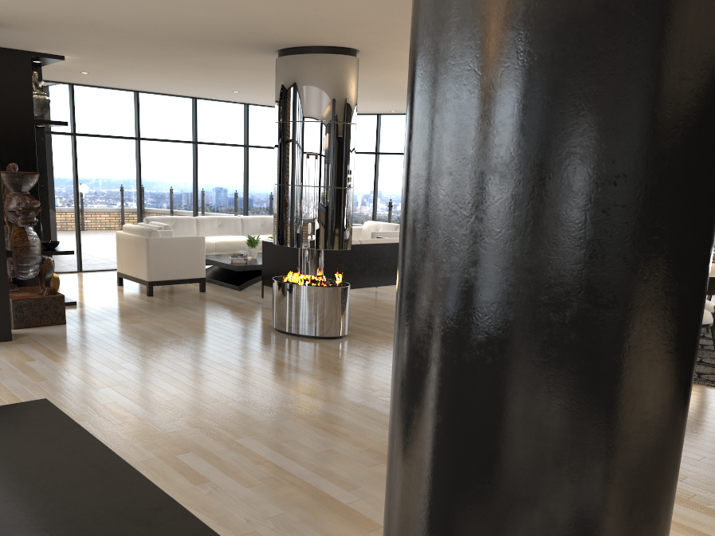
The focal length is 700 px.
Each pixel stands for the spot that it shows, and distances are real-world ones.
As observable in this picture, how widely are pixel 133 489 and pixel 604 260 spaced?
1.26 meters

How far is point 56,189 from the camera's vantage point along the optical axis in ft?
34.3

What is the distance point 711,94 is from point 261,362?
4689 millimetres

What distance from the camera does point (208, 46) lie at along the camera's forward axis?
6.89m

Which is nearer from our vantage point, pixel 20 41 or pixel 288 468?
pixel 288 468

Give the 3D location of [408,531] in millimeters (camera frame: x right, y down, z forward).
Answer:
(155, 796, 2061)

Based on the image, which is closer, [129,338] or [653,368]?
[653,368]

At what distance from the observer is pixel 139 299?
28.5 feet

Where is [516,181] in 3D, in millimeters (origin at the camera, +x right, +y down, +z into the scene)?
(400, -217, 1807)

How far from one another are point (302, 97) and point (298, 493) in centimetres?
422

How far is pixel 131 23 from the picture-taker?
5.95 m

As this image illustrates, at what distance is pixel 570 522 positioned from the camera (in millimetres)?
1893

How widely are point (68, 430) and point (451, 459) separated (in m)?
1.04

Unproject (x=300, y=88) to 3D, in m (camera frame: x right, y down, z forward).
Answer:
(-0.53, -1.65, 6.73)

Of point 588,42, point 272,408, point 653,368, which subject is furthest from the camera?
point 272,408

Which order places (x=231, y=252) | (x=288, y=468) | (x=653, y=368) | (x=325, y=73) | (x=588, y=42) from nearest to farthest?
(x=588, y=42) → (x=653, y=368) → (x=288, y=468) → (x=325, y=73) → (x=231, y=252)

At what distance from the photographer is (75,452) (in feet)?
4.24

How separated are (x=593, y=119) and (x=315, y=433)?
3081 millimetres

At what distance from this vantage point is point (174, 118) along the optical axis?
454 inches

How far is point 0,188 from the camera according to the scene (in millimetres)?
6207

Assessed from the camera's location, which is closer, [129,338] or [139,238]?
[129,338]

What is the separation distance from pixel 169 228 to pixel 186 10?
5644 millimetres

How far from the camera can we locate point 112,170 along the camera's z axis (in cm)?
1097
